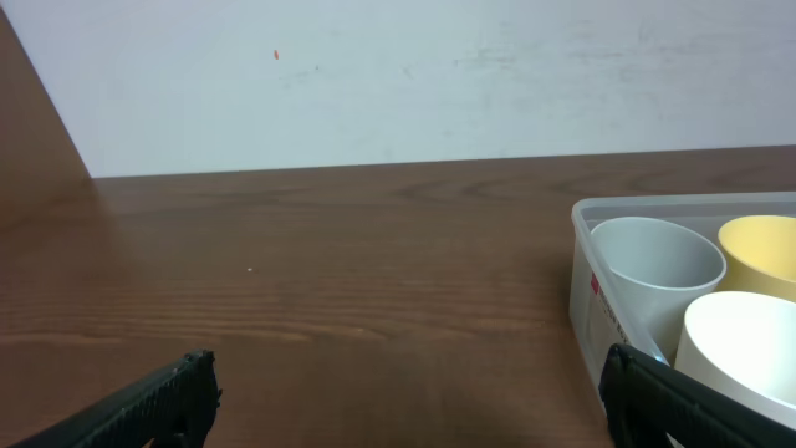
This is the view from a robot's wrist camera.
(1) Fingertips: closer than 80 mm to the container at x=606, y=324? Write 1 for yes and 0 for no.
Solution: 0
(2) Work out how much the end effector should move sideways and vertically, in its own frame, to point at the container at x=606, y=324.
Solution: right 116 mm / down 77 mm
